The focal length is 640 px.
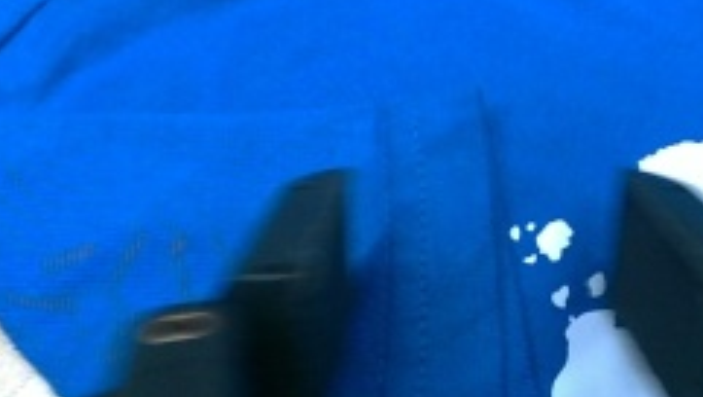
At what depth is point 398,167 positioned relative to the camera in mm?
121

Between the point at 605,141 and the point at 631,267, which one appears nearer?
the point at 631,267

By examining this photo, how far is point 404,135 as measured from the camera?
0.124 m

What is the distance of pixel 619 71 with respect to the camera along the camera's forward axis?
0.124 m

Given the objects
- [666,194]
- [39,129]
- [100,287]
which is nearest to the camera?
[666,194]

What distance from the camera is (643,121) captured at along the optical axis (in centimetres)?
11.8

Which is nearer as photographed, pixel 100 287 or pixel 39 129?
pixel 100 287

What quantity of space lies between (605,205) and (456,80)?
0.040 metres

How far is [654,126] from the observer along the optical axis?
11.7 centimetres

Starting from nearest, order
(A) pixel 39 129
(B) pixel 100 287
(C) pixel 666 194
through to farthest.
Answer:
(C) pixel 666 194 → (B) pixel 100 287 → (A) pixel 39 129

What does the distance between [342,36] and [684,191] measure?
0.079 metres

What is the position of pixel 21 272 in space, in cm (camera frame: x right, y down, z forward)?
(-5.7, 1.3, 11.8)

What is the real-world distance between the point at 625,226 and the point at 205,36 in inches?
3.80

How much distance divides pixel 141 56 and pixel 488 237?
8.3 cm

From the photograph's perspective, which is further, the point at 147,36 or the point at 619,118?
the point at 147,36

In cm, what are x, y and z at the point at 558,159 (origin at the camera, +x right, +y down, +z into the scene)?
(3.9, -0.8, 11.7)

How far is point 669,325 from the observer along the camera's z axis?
2.95 inches

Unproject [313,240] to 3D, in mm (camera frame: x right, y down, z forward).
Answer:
(-4, 5, 80)

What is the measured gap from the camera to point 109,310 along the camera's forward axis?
10.2cm

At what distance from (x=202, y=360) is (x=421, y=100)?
0.076 metres

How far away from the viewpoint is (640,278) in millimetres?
83

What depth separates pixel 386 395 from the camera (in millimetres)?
101

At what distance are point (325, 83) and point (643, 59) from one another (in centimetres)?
6.6
